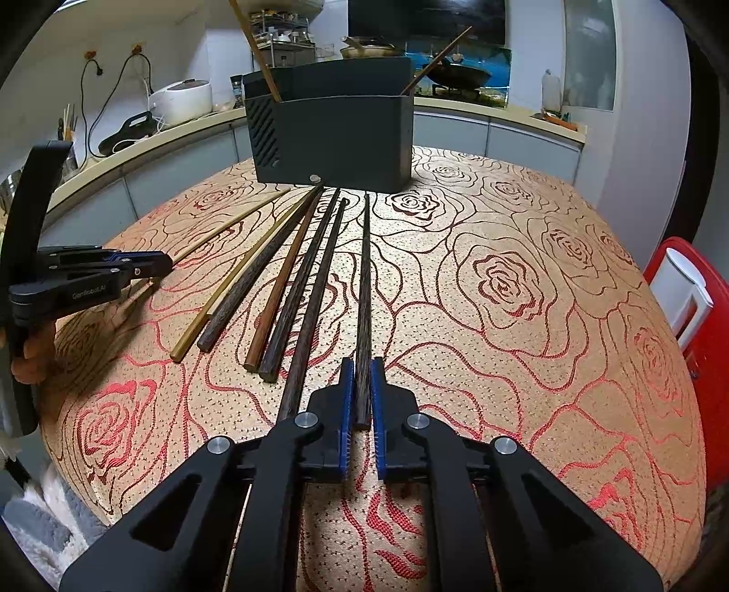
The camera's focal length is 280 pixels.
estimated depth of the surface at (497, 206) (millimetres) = 287
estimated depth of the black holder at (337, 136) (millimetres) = 275
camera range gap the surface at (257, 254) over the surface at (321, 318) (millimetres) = 43
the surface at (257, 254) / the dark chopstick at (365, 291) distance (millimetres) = 91
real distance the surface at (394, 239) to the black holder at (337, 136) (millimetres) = 152
